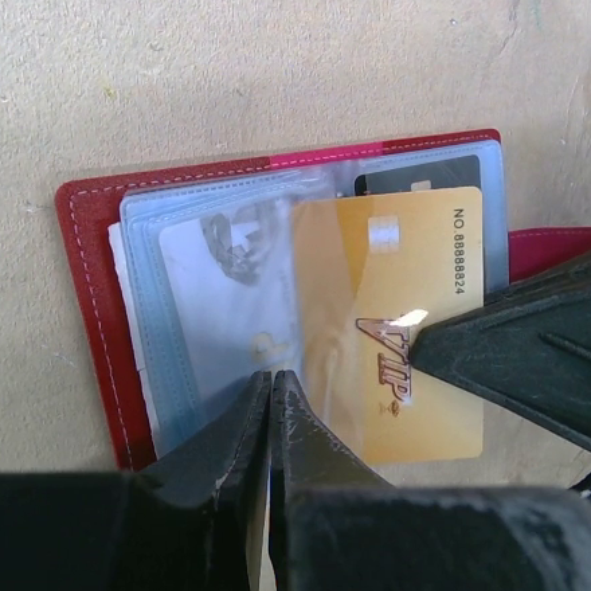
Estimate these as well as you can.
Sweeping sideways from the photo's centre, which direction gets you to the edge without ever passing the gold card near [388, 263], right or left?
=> left
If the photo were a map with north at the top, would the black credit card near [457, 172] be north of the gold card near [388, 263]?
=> yes
